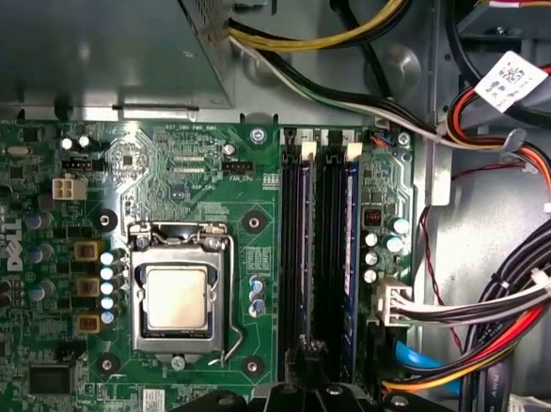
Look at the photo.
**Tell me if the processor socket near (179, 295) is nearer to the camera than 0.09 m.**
no

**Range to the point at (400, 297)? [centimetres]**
The camera is 16.5 cm from the point at (400, 297).

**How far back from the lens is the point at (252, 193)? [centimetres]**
18.9 cm or so.

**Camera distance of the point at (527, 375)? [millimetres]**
Looks like 211 mm.

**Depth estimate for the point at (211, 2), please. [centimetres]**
That's 12.8 cm.

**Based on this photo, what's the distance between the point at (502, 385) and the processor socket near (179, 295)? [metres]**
I'd say 0.144 m.

